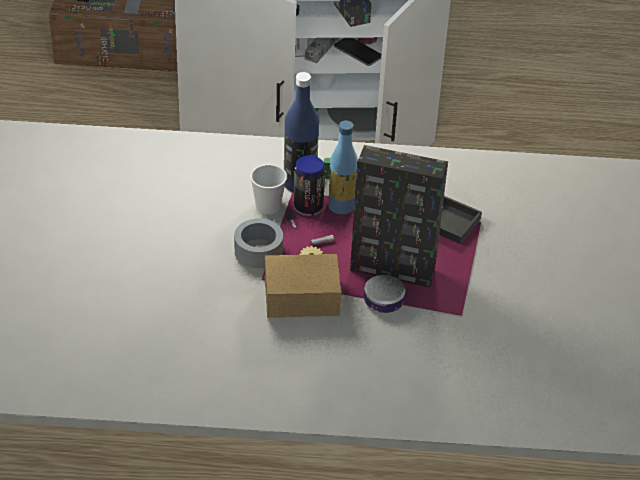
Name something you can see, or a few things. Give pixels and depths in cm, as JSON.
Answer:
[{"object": "cup", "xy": [268, 187], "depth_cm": 323.3}, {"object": "jar", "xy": [309, 185], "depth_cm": 322.8}]

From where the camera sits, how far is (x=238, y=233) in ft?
10.434

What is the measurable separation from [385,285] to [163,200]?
0.566m

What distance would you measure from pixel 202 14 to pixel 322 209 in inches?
51.58

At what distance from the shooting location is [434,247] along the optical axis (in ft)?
10.060

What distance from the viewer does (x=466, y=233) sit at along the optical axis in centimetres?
325.8

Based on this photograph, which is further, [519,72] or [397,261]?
[519,72]

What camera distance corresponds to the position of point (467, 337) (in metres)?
3.053

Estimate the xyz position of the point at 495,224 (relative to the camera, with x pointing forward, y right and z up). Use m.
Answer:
(3.303, 0.390, 0.034)

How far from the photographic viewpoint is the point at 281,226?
3271mm

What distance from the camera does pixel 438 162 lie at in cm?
297.1

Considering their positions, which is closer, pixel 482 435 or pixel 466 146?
pixel 482 435

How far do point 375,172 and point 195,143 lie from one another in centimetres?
64.6

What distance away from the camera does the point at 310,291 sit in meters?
3.032

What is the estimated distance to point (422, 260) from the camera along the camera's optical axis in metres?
3.100

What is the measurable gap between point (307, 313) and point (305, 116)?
0.443 metres

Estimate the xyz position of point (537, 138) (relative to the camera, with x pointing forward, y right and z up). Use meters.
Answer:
(4.910, 0.718, 0.335)

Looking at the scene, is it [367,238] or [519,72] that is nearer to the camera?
[367,238]
